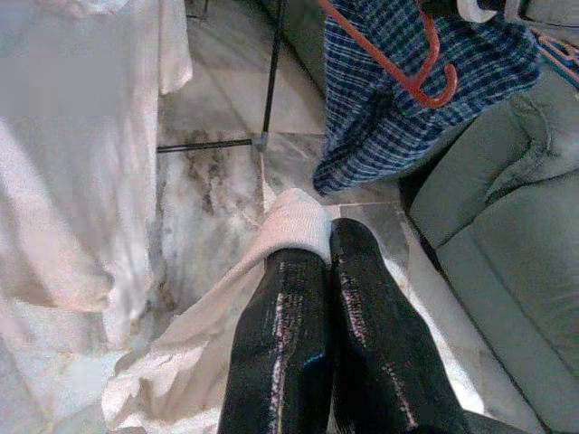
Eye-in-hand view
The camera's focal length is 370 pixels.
Q: What's the spatial distance between the point at 370,140 and the white cloth at pixel 295,221?
a: 88.9 cm b: 150.6 cm c: 52.5 cm
A: c
Q: Who's closer to the camera, the white cloth at pixel 295,221 or the point at 384,206?
a: the point at 384,206 b: the white cloth at pixel 295,221
A: b
Q: How far does the camera sit from the point at 193,196?
a: 98.0 cm b: 336.0 cm c: 147.8 cm d: 222.8 cm
A: a
Q: What's the camera's distance to the point at 507,138?
a: 381.5 cm b: 85.8 cm c: 181.0 cm
A: b
Q: Along the viewing direction, how far away is the point at 409,268?
a: 177.8 cm b: 283.1 cm c: 111.6 cm d: 70.1 cm
A: c
Q: What depth does the camera see the point at 370,140 at?
a: 117.6 cm b: 58.6 cm
A: b
